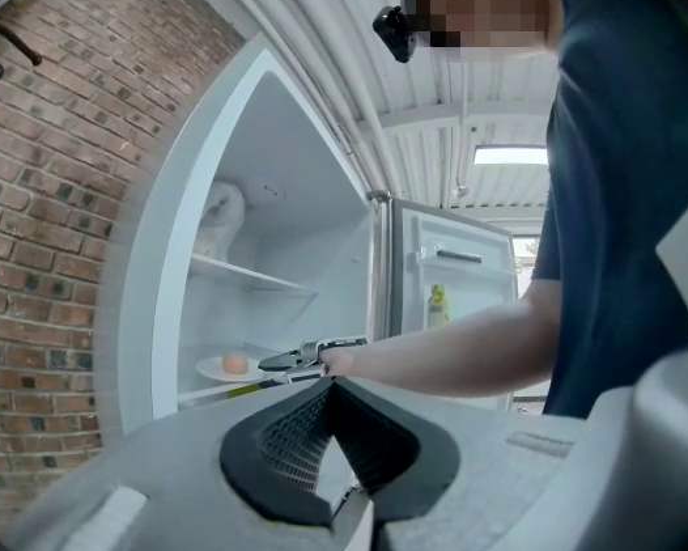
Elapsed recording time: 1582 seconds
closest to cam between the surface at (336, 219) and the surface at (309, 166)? The surface at (309, 166).
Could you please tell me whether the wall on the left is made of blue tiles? No, it's reddish-brown brick.
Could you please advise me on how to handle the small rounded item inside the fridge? Please grip it gently and lift it slowly, as it could roll or be damaged if squeezed.
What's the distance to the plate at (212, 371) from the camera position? 0.305 m.
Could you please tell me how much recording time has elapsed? 1582 seconds
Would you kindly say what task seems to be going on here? Someone appears to be using a hand-held gripper to put something into or take something out of an open fridge.
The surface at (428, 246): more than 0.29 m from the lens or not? Yes.
